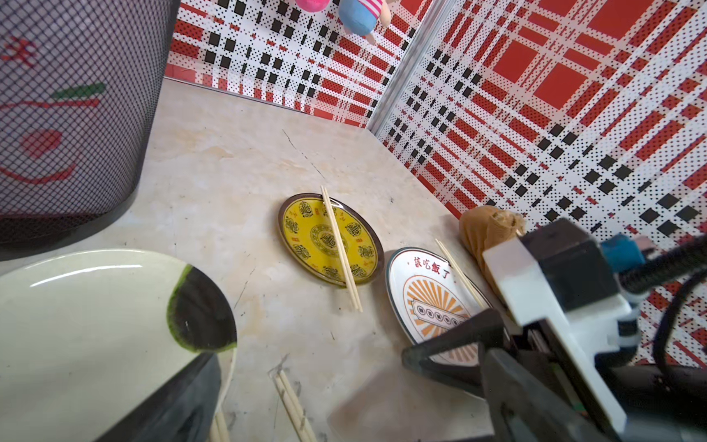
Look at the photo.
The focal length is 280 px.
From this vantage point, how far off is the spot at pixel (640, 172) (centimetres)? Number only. 52.5
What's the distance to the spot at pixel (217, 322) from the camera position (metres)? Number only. 0.218
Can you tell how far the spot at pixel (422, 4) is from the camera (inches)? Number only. 27.8
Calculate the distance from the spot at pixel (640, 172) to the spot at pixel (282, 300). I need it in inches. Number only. 26.7
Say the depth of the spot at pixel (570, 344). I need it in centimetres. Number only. 14.1
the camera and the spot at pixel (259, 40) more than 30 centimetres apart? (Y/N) Y
